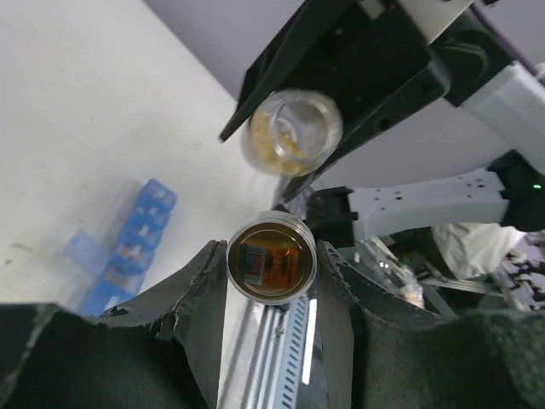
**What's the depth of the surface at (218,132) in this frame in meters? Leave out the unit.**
0.579

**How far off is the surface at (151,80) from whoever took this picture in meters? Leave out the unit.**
0.508

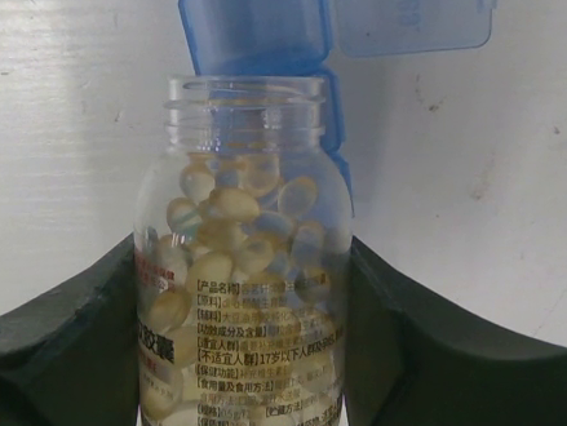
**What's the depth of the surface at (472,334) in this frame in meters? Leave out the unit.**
0.076

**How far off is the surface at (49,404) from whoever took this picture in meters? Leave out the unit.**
0.066

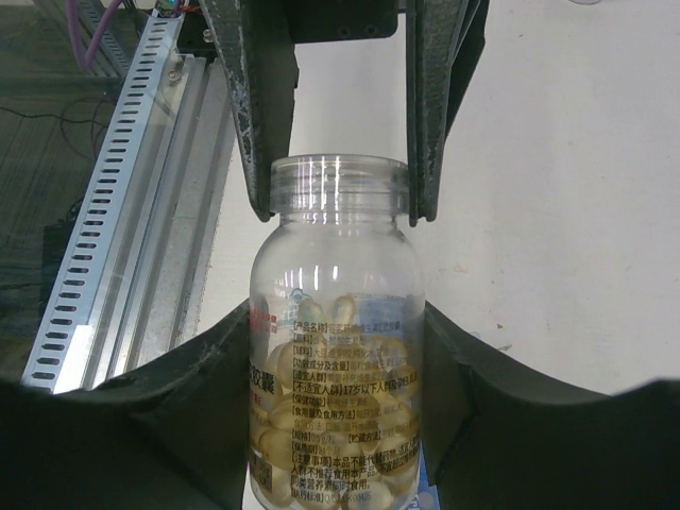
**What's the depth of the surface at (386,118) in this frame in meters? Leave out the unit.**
0.385

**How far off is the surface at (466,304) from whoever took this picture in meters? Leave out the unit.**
0.318

